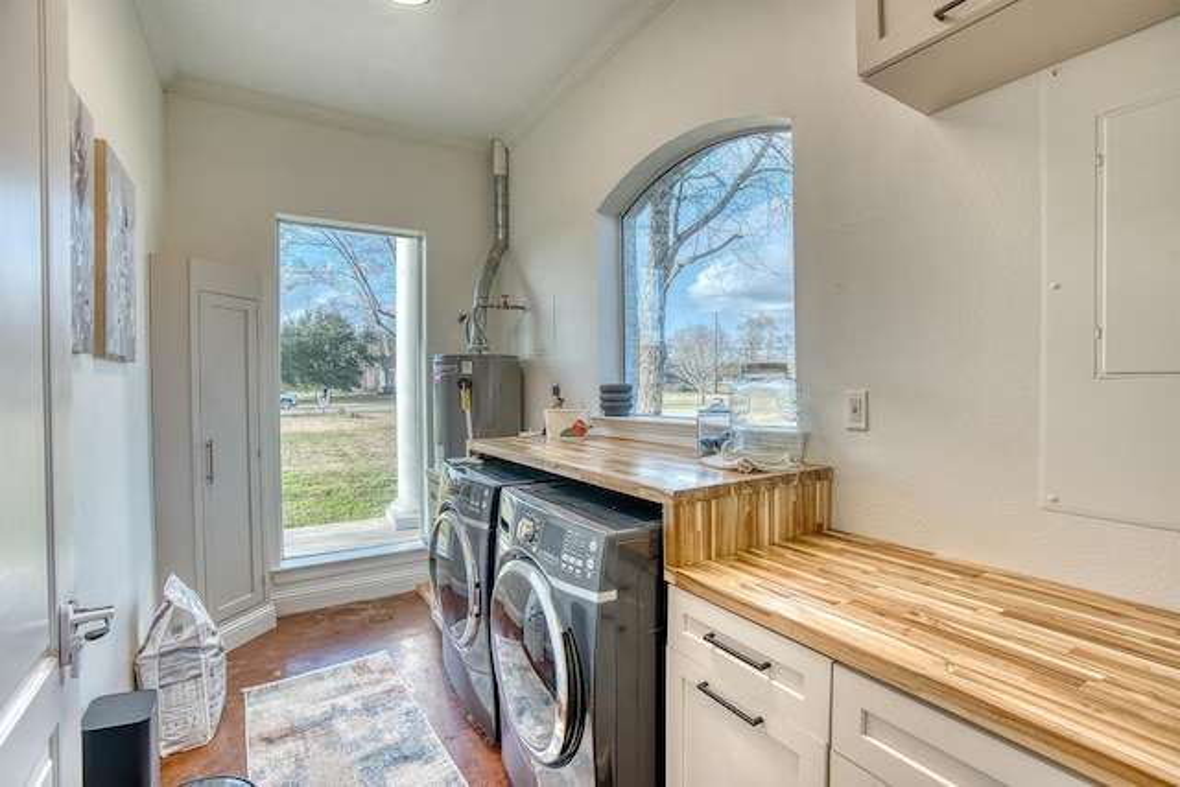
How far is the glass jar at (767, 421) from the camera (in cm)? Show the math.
Edges: (767, 362), (767, 466)
Real size ≈ 35.3 cm
Apparent size = 466 - 362 = 104 px
Focal length ≈ 560 px
Distance from the camera = focal length × real size / apparent size = 560 × 35.3 / 104 = 190.1 cm
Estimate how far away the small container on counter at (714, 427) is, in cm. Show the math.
Edges: (713, 399), (715, 454)
Real size ≈ 19.3 cm
Apparent size = √((715 - 713)² + (454 - 399)²) = 55 px
Distance from the camera = focal length × real size / apparent size = 560 × 19.3 / 55 = 196.5 cm
